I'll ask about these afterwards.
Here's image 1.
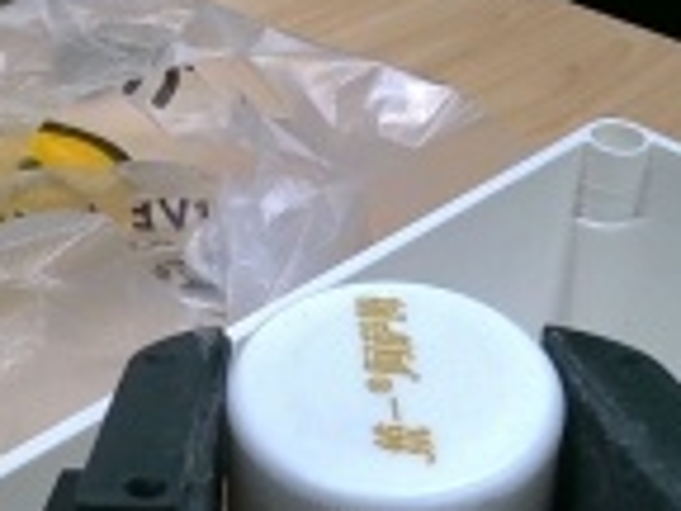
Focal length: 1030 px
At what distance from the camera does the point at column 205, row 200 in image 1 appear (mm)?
369 mm.

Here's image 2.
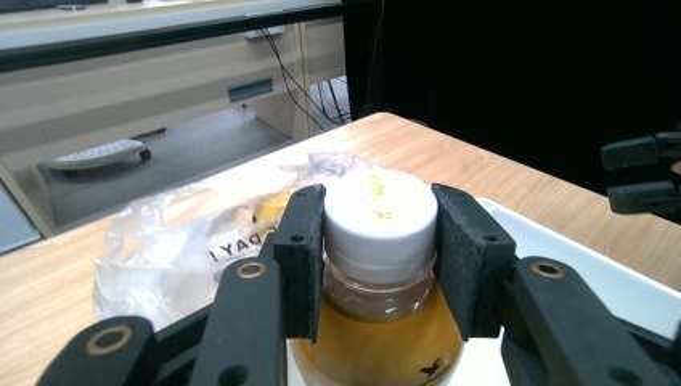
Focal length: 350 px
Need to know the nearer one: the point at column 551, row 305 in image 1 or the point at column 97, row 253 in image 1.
The point at column 97, row 253 in image 1.

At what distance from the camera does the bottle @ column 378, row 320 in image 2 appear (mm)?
82 mm.

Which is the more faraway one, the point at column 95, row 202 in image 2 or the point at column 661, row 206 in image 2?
The point at column 95, row 202 in image 2.

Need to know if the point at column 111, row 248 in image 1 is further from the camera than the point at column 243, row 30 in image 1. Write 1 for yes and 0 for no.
0

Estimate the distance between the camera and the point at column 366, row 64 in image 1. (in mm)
347 mm.

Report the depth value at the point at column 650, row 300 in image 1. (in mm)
316 mm.

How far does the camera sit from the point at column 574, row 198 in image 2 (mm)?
464 mm.

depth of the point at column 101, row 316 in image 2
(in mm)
246 mm.

